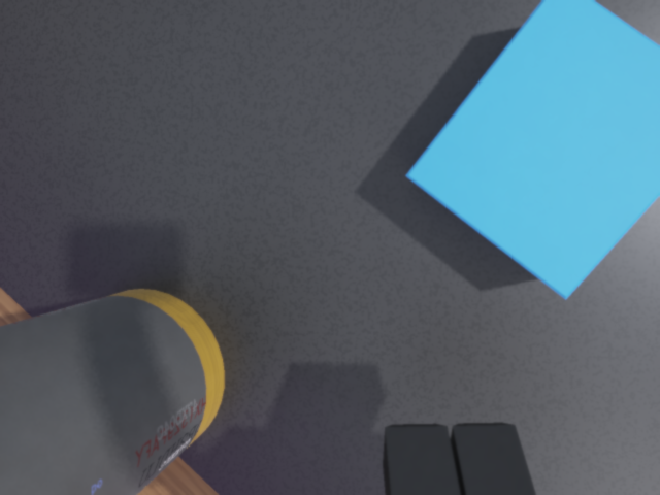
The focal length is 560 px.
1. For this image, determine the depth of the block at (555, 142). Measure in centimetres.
13.4
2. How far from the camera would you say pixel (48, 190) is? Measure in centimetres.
20.8
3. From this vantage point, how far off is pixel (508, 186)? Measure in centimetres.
13.7
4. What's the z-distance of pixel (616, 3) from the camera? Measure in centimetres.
16.1
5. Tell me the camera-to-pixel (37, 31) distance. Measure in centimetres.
20.3
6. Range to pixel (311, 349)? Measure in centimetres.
19.1
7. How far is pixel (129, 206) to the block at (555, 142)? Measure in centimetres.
14.3
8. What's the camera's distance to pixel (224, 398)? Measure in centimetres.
20.0
